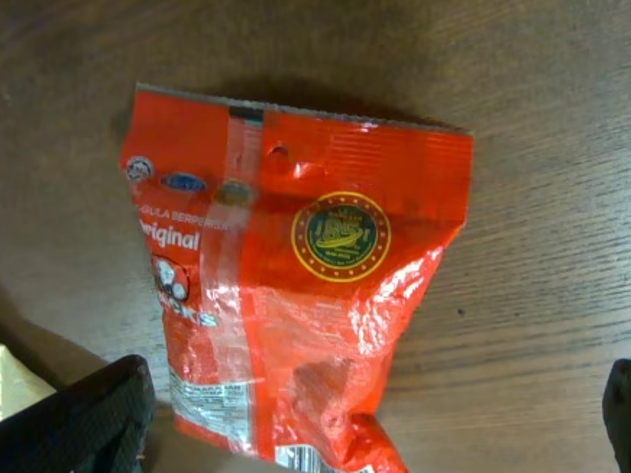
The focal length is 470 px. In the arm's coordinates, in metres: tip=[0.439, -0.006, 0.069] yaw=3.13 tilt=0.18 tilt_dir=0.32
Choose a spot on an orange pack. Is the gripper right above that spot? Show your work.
Orange pack: at (301, 204)
Where the gripper would land: (405, 254)
Offset right in the picture ~ -0.032 m
Offset up in the picture ~ 0.011 m
Picture right, in the arm's axes = (cos(yaw), sin(yaw)) = (cos(3.13), sin(3.13)) = (-1.000, 0.012)
Picture up, in the arm's axes = (-sin(yaw), cos(yaw)) = (-0.012, -1.000)
Move = offset right * picture right + offset up * picture up = -0.032 * (-1.000, 0.012) + 0.011 * (-0.012, -1.000) = (0.032, -0.011) m
New position = tip + move = (0.439, -0.006) + (0.032, -0.011) = (0.471, -0.017) m
Distance to move = sqrt(0.032**2 + (-0.011)**2) = 0.034 m
Lined up (within 0.02 m)? 0.034 >= 0.02, so no
